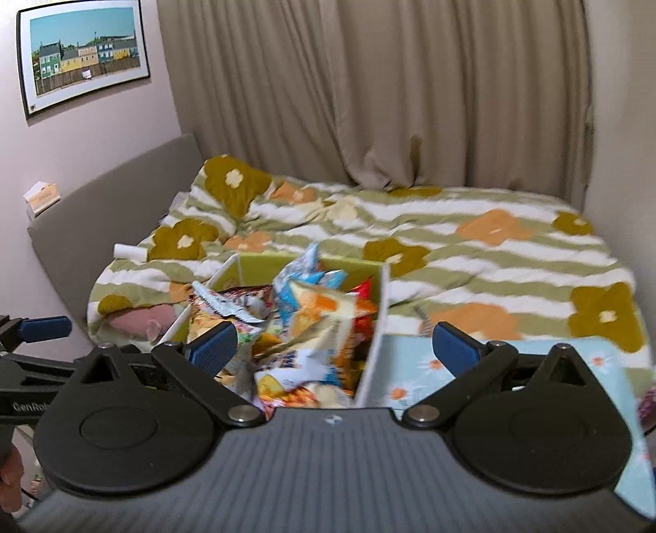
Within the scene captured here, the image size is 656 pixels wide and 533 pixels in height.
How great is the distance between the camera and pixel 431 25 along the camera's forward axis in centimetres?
96.2

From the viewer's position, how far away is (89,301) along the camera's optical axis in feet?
2.553

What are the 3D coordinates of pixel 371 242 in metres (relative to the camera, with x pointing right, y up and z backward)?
(0.131, 0.043, -1.019)

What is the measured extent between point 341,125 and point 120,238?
106.9cm

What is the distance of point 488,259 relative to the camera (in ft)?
2.758

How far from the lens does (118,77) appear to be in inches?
39.70

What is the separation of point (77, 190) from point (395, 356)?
1245 mm

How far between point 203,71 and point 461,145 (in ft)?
4.452

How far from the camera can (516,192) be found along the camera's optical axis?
119.6 centimetres

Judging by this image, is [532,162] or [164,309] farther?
[532,162]

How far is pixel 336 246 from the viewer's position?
102.3cm

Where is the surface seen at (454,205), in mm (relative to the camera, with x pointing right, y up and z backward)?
(468, 188, -1093)

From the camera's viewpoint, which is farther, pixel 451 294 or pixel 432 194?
pixel 432 194

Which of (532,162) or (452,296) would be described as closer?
(452,296)

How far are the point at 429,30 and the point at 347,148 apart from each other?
66.5cm

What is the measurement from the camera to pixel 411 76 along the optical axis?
108.3 cm

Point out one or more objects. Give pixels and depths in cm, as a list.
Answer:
- white cheese-snack bag (299, 365): 23.6 cm
- yellow-green cardboard box (262, 262): 47.2 cm

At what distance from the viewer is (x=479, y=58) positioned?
101.1 centimetres
